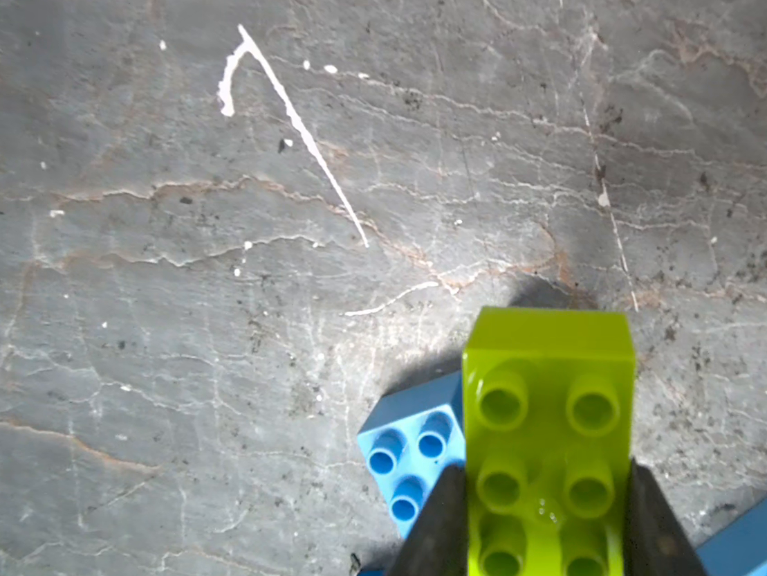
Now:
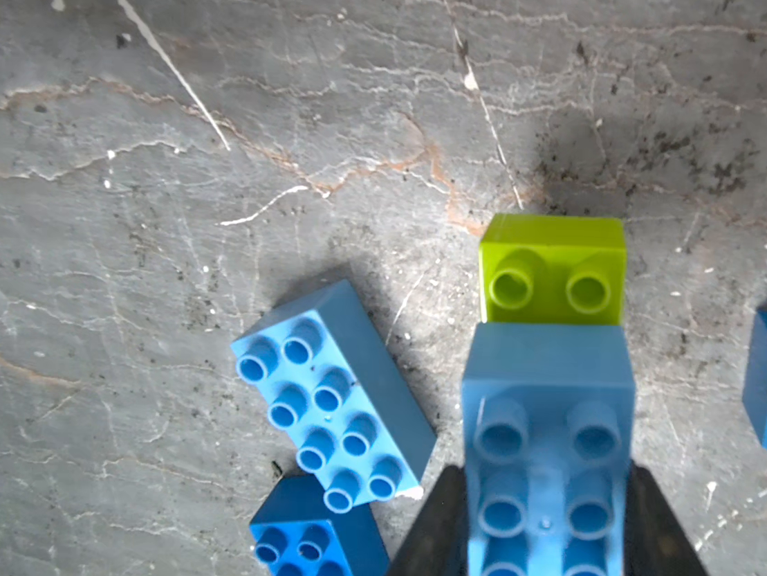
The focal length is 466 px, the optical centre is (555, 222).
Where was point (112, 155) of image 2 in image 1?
[249, 246]
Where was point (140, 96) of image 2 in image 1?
[290, 195]
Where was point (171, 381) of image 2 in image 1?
[260, 467]
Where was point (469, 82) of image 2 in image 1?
[602, 200]
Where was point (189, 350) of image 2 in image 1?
[286, 436]
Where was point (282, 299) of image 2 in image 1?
[393, 388]
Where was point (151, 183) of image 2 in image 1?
[282, 274]
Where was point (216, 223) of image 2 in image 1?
[340, 313]
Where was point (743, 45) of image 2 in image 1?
out of view
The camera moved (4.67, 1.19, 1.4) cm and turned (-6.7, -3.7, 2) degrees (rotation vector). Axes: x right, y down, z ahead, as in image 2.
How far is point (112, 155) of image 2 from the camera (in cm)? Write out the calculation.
Match in image 1: (249, 246)
Lens distortion: small
Without the rotation = (249, 246) rotated by (6.7, 3.7, -2) degrees = (291, 201)
Disparity in x = 291 - 112 = 179 px
Pixels from centre = 291 - 555 = -264 px
Depth = (focal length · move right - pixels from centre · move ahead) / disparity = (466 · 4.67 - (-264) · 1.4) / 179 = (2176.22 - (-369.6)) / 179 = 2545.82 / 179 = 14.2 cm
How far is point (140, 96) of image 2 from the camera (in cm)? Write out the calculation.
Match in image 1: (290, 195)
Lens distortion: small, but non-square pixels can throw off triangulation
Depth by eye ≈ 13.5 cm
